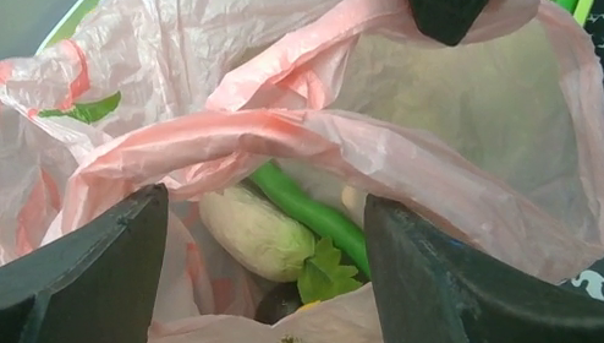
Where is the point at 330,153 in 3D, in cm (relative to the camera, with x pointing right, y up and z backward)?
(0.6, 0.4, -11.9)

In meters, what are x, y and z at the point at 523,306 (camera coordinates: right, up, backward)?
(0.029, -0.018, -0.072)

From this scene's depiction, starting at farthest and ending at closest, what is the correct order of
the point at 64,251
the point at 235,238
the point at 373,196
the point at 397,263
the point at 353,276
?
the point at 235,238 > the point at 353,276 > the point at 373,196 > the point at 397,263 > the point at 64,251

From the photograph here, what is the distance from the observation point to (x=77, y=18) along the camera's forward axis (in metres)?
0.637

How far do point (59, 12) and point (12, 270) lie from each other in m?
0.667

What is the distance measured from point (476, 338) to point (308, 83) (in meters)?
0.079

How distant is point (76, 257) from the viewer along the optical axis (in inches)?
3.59

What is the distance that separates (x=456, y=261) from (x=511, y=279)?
1.0 centimetres

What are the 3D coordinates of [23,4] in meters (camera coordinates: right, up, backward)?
(-0.341, 0.204, -0.614)

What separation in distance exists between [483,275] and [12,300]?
7.0cm

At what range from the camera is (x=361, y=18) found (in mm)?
138

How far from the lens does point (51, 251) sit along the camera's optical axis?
94mm

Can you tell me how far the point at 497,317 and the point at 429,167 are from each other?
2.33 inches

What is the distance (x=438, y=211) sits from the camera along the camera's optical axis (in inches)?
4.86

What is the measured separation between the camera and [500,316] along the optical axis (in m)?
0.067

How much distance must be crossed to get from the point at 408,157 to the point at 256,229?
26.0cm

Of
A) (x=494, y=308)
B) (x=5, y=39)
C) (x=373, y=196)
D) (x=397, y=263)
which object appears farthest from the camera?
(x=5, y=39)

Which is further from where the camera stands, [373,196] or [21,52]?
[21,52]

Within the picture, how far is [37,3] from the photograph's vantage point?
62.6cm

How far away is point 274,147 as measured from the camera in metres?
0.118

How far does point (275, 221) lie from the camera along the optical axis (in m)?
0.372

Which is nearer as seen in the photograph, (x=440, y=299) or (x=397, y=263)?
(x=440, y=299)

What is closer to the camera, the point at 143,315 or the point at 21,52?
the point at 143,315
